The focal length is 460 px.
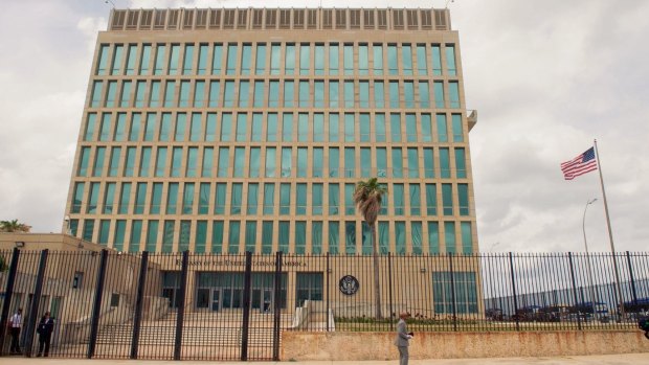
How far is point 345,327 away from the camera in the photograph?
1836 cm

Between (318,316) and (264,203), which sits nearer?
(318,316)

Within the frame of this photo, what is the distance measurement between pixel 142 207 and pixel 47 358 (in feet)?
104

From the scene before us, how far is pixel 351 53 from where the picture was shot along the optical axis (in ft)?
168

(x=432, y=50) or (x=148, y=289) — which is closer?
(x=148, y=289)

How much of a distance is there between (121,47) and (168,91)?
310 inches

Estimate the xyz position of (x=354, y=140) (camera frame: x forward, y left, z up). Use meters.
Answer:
(47.94, -3.11, 4.36)

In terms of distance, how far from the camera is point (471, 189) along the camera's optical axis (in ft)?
152

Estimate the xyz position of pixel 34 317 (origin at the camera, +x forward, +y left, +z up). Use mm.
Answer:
(15516, 9786, -4549)

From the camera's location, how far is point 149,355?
53.9 feet

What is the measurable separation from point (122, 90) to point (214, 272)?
22.6 meters

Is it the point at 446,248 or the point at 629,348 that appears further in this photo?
the point at 446,248

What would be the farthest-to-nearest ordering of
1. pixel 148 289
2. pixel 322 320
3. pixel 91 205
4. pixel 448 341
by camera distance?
pixel 91 205 > pixel 148 289 > pixel 322 320 > pixel 448 341

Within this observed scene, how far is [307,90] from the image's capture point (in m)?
50.2

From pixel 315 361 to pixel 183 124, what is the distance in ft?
127

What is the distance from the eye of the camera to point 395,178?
4656 cm

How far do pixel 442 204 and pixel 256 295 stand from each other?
20.2 meters

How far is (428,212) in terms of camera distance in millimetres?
45875

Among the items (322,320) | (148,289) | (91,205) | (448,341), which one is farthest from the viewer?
(91,205)

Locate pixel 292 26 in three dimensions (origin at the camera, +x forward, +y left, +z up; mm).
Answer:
(52719, 3655, 17854)

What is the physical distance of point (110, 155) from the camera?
4747 cm

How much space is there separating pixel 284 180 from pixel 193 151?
10141mm

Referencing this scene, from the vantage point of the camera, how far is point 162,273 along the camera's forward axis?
144 feet
